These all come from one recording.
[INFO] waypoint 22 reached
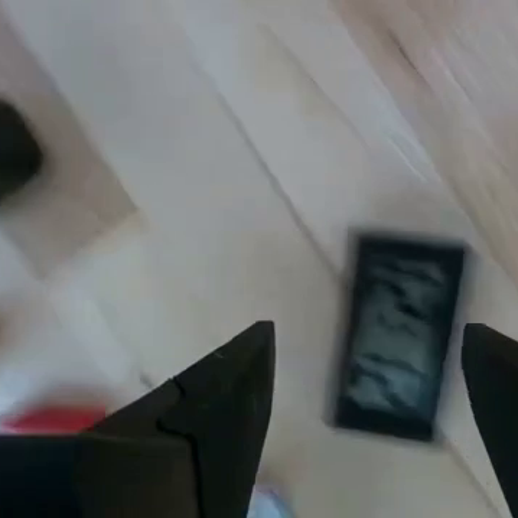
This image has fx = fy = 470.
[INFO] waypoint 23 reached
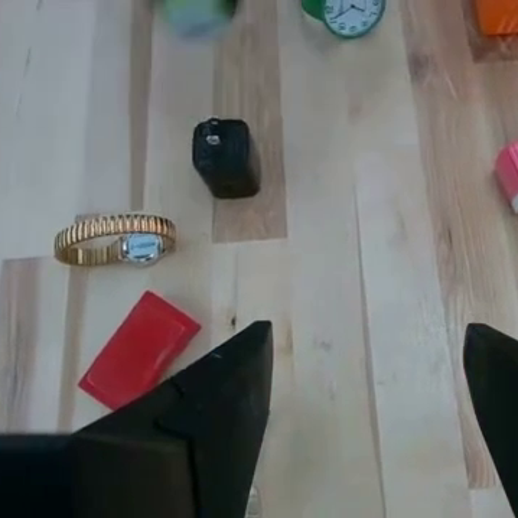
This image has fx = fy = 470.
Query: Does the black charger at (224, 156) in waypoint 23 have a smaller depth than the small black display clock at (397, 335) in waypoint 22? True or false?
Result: false
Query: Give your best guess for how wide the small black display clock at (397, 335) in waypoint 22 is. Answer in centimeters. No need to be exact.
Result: 3
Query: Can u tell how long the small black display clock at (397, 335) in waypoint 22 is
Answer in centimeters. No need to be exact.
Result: 6
